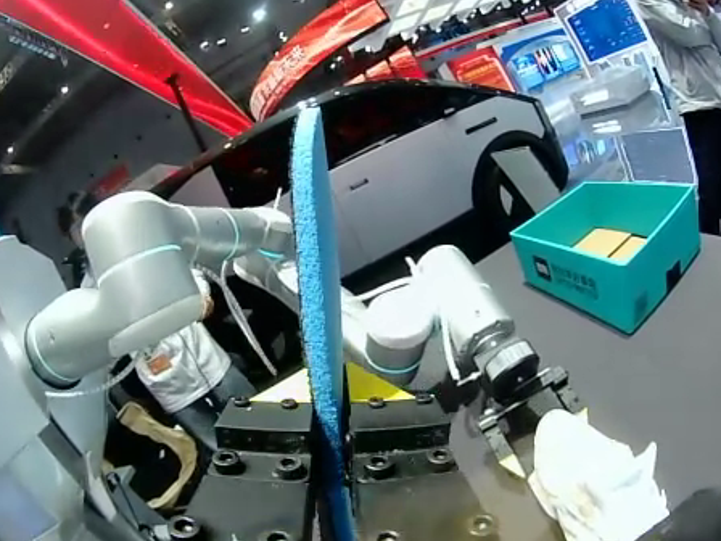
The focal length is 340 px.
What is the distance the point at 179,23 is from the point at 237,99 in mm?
1934

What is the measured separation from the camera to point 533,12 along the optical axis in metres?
5.496

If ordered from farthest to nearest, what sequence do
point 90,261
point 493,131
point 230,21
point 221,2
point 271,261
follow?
point 230,21 → point 221,2 → point 493,131 → point 271,261 → point 90,261

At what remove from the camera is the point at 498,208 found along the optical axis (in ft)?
8.943

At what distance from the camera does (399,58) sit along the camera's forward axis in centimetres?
567.4

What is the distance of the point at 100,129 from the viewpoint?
4517 millimetres

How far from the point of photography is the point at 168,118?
16.387 feet

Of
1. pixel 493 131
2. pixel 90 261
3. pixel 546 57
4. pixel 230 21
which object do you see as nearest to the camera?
pixel 90 261

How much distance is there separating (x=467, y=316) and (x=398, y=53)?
6792mm

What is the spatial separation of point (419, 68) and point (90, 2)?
5.996 meters

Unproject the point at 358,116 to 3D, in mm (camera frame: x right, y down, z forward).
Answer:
(-6, -1253, 2597)

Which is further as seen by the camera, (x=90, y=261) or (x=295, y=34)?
(x=295, y=34)

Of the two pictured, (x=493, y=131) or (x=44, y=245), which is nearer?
(x=493, y=131)

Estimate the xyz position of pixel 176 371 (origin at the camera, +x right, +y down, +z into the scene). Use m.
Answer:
(-0.701, 0.405, 1.145)

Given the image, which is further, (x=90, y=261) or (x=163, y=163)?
(x=163, y=163)

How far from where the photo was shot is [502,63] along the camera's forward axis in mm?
5664

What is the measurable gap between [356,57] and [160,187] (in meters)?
4.872

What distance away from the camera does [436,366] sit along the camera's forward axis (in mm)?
701

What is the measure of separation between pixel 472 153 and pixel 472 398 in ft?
8.236

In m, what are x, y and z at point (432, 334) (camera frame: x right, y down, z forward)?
(0.109, 0.097, 0.504)

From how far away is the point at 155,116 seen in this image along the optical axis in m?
4.893

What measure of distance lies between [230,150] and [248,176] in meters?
0.278

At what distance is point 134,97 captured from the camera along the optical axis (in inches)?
179.96
